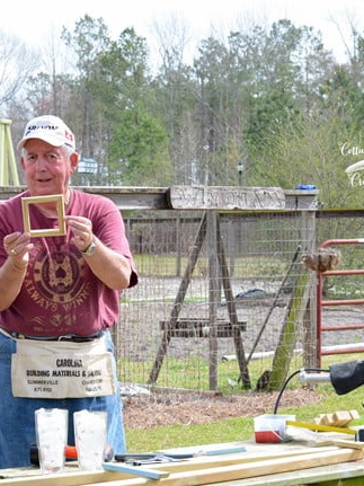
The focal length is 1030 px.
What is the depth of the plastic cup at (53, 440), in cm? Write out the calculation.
Edges: (51, 408), (51, 472)
Actual size ≈ 19.3 cm
Apparent size = 472 - 408 = 64 px
Distance = focal length × actual size / apparent size = 1030 × 19.3 / 64 = 310.6 cm
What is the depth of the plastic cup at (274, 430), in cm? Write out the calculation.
Edges: (253, 420), (295, 420)
Actual size ≈ 15.4 cm
Apparent size = 295 - 253 = 42 px
Distance = focal length × actual size / apparent size = 1030 × 15.4 / 42 = 377.7 cm
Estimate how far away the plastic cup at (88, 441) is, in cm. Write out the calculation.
Edges: (88, 411), (92, 471)
Actual size ≈ 18.4 cm
Apparent size = √((92 - 88)² + (471 - 411)²) = 60 px
Distance = focal length × actual size / apparent size = 1030 × 18.4 / 60 = 315.9 cm
